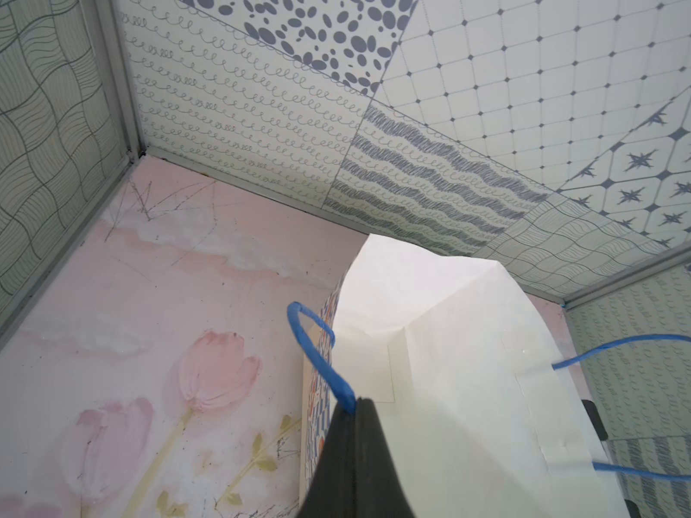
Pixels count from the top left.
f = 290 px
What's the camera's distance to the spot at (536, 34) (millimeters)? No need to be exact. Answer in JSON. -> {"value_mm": 379}
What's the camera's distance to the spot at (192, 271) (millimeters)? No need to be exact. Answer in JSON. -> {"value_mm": 496}
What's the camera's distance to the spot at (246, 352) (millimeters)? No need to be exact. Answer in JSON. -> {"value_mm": 469}
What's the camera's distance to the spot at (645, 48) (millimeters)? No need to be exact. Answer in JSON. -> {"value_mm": 376}
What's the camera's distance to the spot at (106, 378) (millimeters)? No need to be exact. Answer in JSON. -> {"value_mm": 392}
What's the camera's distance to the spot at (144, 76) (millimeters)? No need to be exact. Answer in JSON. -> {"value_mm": 489}
